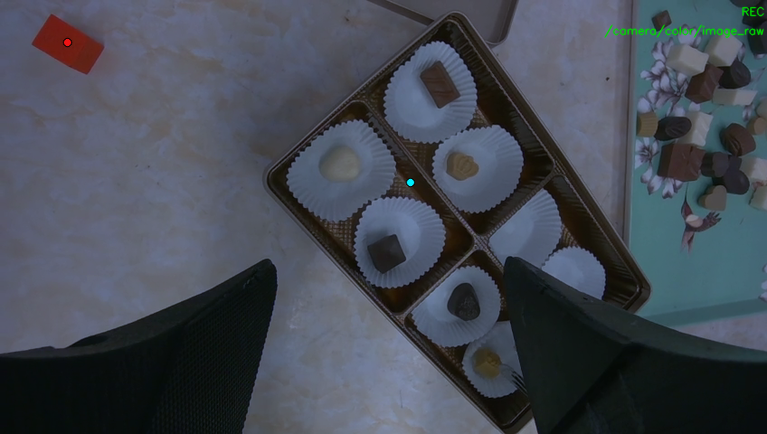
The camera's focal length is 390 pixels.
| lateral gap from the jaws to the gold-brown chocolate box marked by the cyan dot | right by 0.017 m |
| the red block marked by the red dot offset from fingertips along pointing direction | 0.181 m |
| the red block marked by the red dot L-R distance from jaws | left by 0.222 m |
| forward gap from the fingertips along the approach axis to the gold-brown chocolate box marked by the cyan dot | 0.159 m |
